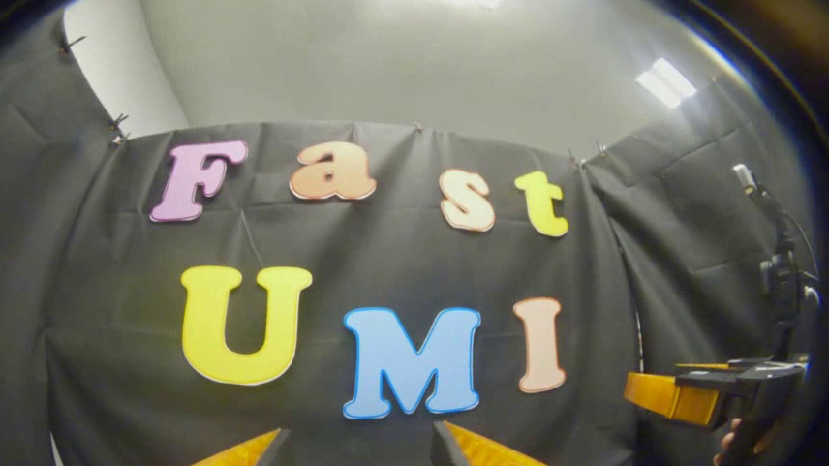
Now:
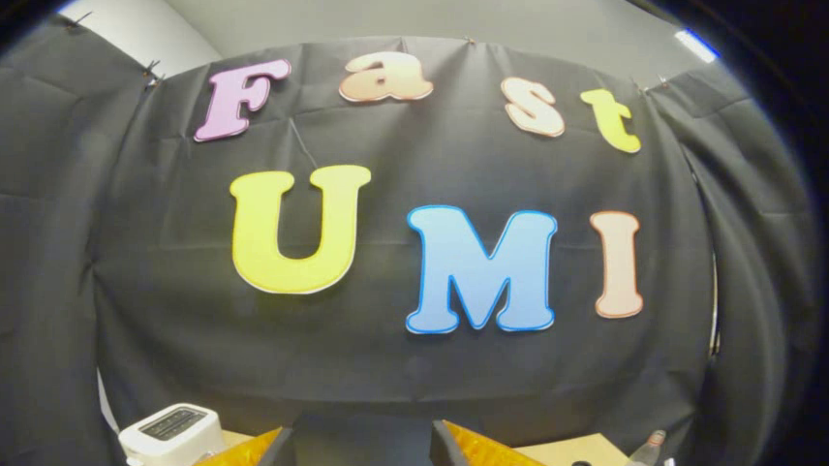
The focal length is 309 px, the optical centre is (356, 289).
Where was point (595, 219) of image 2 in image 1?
[518, 308]
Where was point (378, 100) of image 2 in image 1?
[324, 198]
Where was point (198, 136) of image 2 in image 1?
[153, 215]
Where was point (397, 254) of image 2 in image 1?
[334, 350]
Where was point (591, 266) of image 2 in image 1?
[513, 351]
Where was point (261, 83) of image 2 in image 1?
[218, 166]
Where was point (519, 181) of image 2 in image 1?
[448, 279]
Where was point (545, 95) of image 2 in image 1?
[480, 186]
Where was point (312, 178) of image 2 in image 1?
[258, 278]
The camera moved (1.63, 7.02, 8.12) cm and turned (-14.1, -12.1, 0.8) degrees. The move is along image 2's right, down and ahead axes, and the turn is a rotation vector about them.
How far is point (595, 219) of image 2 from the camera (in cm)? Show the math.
Match in image 1: (518, 308)
Lens distortion: too large to triangulate
Depth ≈ 60.8 cm
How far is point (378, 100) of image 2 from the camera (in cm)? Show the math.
Match in image 1: (324, 198)
Lens distortion: too large to triangulate
Depth ≈ 68.3 cm
